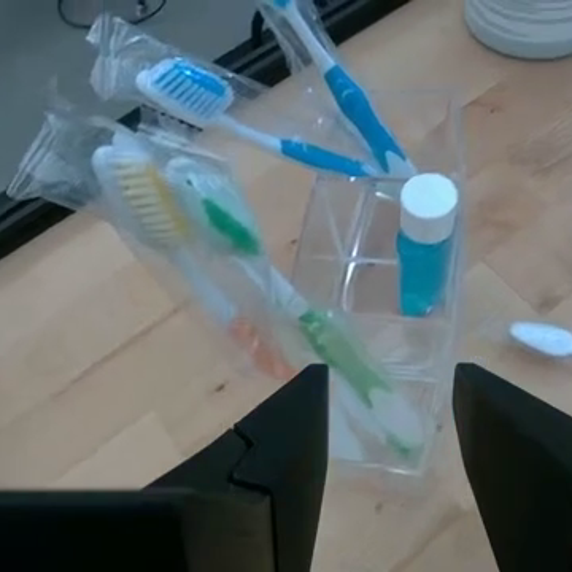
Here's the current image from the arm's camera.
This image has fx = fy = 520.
Is the claim 'the white toothbrush located at (186, 89) is not on the right side of the photo' correct?
a: no b: yes

b

Scanning the photo from top to bottom, which of the white toothbrush located at (186, 89) or the white cap located at (426, 193) would you reach first?
a: the white cap b: the white toothbrush

b

Leave the leftmost of the two items and take the other. Which one gets taken, the white cap located at (426, 193) or the white toothbrush located at (186, 89)?
a: the white toothbrush b: the white cap

b

